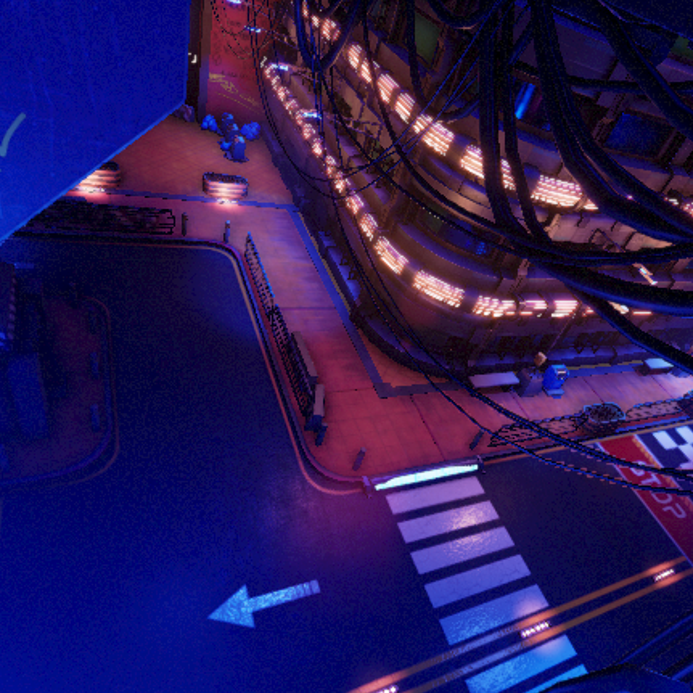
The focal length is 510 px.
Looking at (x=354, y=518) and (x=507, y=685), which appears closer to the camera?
(x=507, y=685)

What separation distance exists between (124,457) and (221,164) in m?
20.7

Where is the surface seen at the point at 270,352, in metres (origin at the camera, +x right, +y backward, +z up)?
(-2.84, -20.57, -0.28)

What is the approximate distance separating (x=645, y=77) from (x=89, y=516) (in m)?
15.6

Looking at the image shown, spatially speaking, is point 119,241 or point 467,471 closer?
point 467,471

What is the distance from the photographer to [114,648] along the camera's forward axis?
12.3 m

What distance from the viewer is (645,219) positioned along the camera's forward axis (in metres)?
3.94

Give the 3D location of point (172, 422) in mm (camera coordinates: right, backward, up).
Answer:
(-5530, -17357, -2486)

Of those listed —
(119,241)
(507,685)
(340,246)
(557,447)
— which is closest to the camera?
(507,685)

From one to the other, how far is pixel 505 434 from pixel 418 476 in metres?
4.74

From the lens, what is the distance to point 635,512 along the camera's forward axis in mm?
19000

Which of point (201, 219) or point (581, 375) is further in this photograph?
point (201, 219)

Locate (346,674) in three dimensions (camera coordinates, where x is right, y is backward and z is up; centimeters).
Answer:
(5, -1280, -829)

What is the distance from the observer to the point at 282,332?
20.3m

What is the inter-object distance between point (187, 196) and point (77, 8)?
2104 centimetres

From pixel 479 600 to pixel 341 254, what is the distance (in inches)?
663

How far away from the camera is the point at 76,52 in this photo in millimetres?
7679

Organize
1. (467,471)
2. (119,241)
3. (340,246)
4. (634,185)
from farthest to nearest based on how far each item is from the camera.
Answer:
(340,246) → (119,241) → (467,471) → (634,185)

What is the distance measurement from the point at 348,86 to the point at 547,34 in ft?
67.8

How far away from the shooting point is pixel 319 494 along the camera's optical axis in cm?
1652

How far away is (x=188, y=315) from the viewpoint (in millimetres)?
21326

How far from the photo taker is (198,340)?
67.1 feet

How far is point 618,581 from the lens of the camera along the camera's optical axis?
1650 cm
